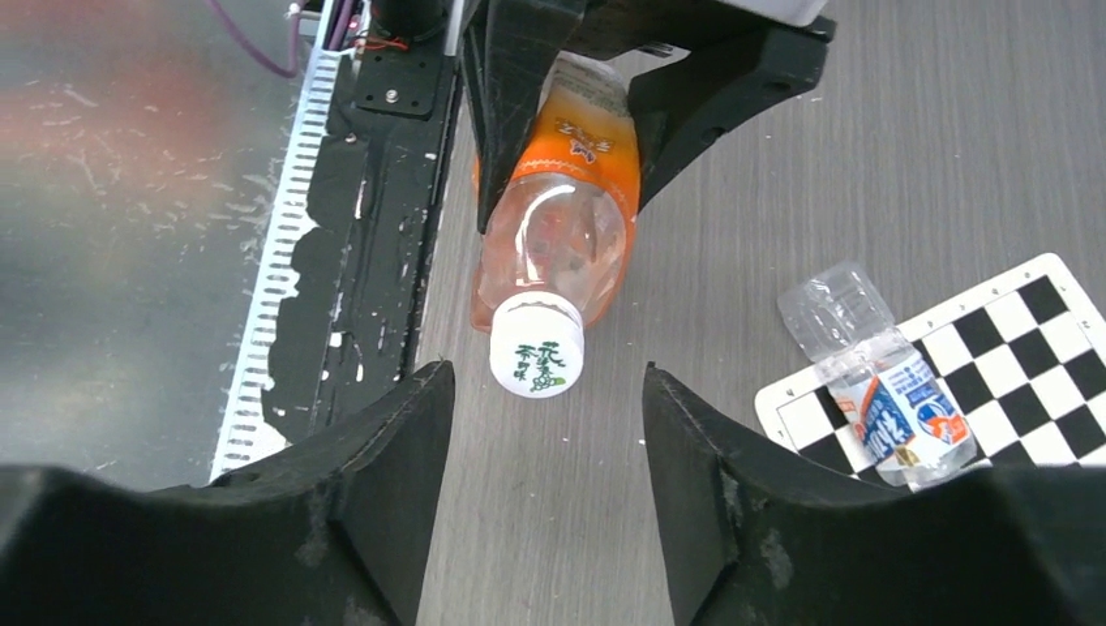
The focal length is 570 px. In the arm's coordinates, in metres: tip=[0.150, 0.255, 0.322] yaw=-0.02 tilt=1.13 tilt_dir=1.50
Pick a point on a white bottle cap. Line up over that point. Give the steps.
White bottle cap: pixel (535, 359)
Going straight down, the gripper lands at: (536, 392)
Error right in the picture: about -0.001 m
Error up in the picture: about 0.010 m
Picture right, in the arm's axes = (cos(yaw), sin(yaw)) = (cos(-0.02), sin(-0.02)) = (1.000, -0.020)
Picture up, in the arm's axes = (-sin(yaw), cos(yaw)) = (0.020, 1.000)
Move = error right * picture right + error up * picture up = -0.001 * (1.000, -0.020) + 0.010 * (0.020, 1.000) = (-0.001, 0.010) m
Goal = tip + move = (0.150, 0.255) + (-0.001, 0.010) = (0.149, 0.265) m
Length of the move = sqrt((-0.001)^2 + 0.010^2) = 0.010 m
Lined up before the move (within 0.02 m)? 0.010 < 0.02, so yes
